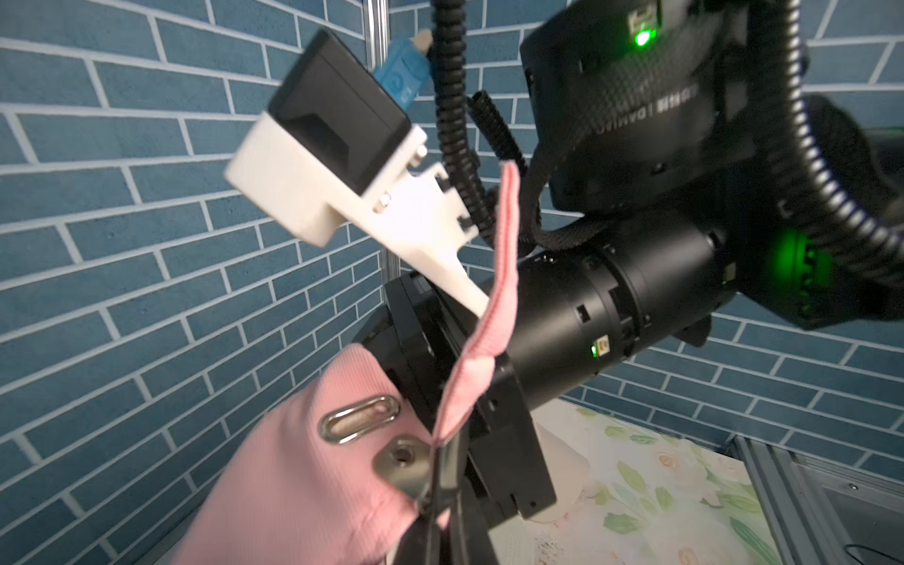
The approach-axis offset between the TCP and the metal buckle at <359, 418> is 0.9 centimetres.
Relative to the jaws, the side-to-side position of the metal buckle at <359, 418> is 2.5 centimetres left.
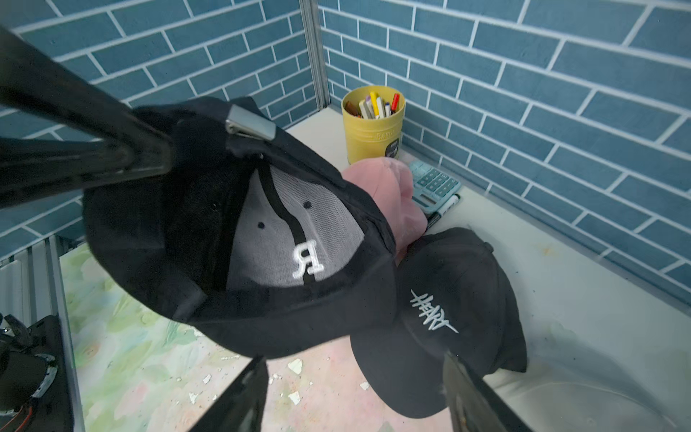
The approach-axis offset between the TCP and the marker at <435, 216> is 36.8 centimetres.
Relative to the jaws, the side-to-side position of the cap at <457, 314> is 14.5 centimetres right.
